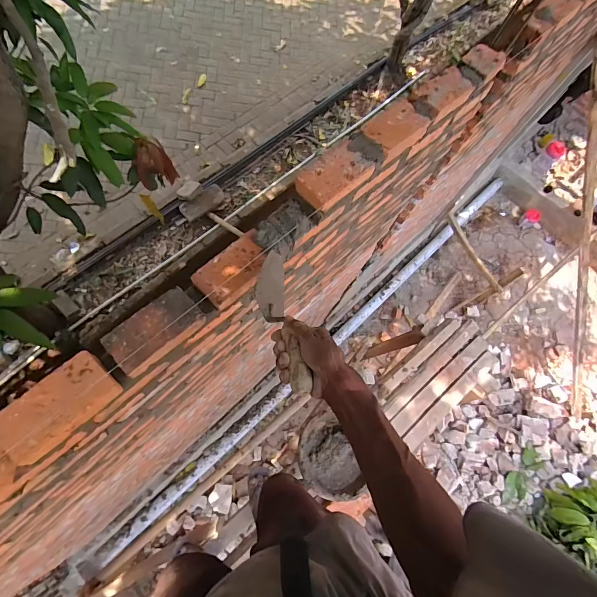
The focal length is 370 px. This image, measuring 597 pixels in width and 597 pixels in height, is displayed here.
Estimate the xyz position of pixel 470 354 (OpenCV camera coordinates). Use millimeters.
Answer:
(678, 219, 1446)

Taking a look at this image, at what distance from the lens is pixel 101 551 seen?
208.6 centimetres

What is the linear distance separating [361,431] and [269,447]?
2.29 metres

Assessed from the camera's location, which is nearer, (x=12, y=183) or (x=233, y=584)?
(x=233, y=584)

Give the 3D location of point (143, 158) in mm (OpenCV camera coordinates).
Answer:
(-656, -596, 1562)

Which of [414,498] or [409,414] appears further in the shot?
[409,414]

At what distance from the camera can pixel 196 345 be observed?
2.401 ft

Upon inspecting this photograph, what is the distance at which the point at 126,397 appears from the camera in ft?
2.10

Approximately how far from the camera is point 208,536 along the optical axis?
1110mm

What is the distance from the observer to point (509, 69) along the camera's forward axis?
3.376 ft

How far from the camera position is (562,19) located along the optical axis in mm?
1012

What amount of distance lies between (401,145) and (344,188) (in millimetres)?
181

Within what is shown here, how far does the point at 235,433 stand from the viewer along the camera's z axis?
2.45 meters

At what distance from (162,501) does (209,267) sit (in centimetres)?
217.5

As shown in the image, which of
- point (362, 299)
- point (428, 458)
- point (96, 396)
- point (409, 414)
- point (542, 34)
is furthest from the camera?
point (362, 299)

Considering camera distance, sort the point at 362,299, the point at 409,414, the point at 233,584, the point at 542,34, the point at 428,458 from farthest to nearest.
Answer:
the point at 362,299
the point at 428,458
the point at 409,414
the point at 542,34
the point at 233,584

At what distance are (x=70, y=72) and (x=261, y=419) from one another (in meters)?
2.12

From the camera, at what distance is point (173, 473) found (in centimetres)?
222.8

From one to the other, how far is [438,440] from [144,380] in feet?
8.24

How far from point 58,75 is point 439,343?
176.7cm

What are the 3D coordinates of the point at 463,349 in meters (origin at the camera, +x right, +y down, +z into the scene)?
(0.654, 0.201, 1.457)

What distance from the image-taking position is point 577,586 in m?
0.23

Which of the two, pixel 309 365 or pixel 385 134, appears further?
pixel 385 134
